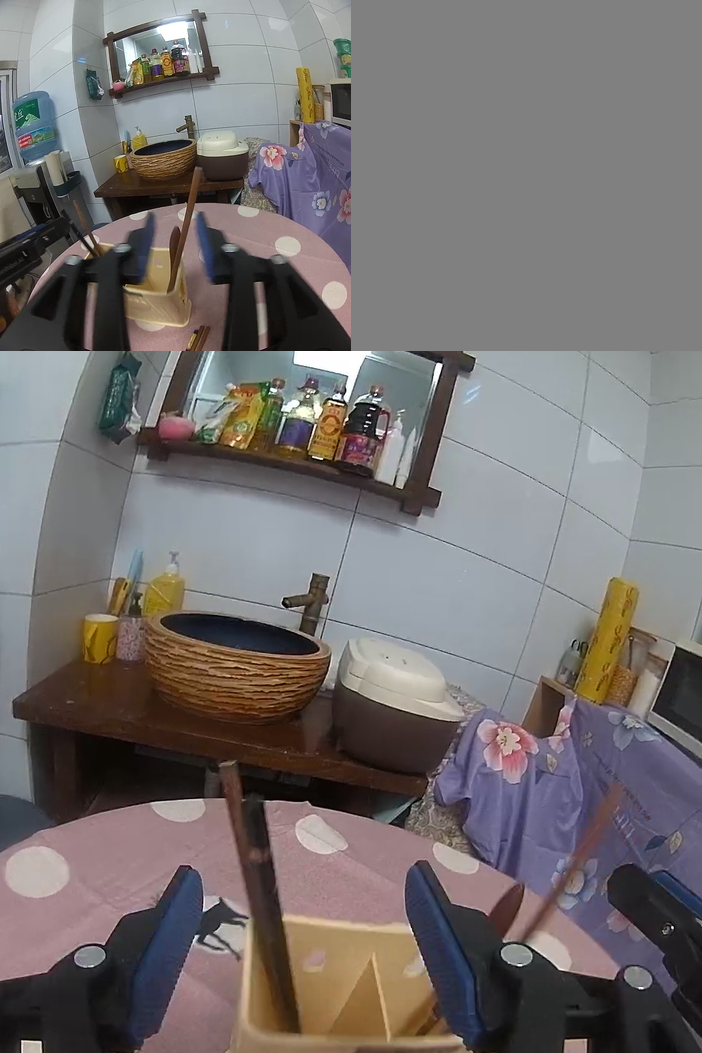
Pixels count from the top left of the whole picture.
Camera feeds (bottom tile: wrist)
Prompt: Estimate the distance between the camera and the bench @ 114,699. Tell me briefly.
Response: Around 734 mm.

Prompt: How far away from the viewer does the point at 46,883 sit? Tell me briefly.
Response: Looks like 307 mm.

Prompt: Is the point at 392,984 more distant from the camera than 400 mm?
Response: no

